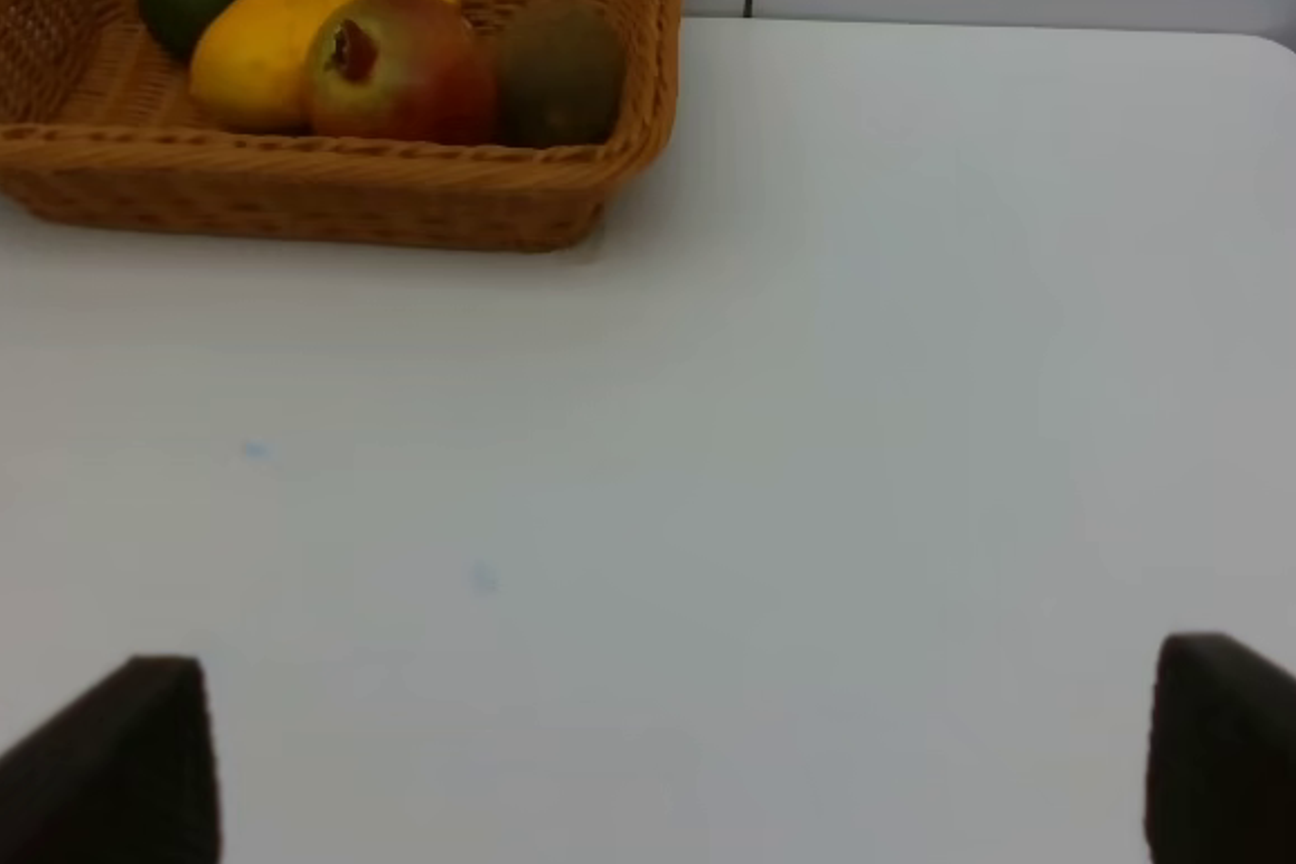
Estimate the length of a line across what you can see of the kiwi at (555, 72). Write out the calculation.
Real span ~ 5.2 cm
Edge pixels: (498, 72), (623, 72)
Span in pixels = 623 - 498 = 125 px
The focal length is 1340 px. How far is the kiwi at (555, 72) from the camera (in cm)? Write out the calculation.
Depth = focal length * real span / span in pixels = 1340 * 5.2 / 125 = 55.7 cm
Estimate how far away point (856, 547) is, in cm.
46.1
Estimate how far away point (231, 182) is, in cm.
51.5
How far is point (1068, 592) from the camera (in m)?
0.450
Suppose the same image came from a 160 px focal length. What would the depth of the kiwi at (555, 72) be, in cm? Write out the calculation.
Depth = focal length * real span / span in pixels = 160 * 5.2 / 125 = 6.7 cm
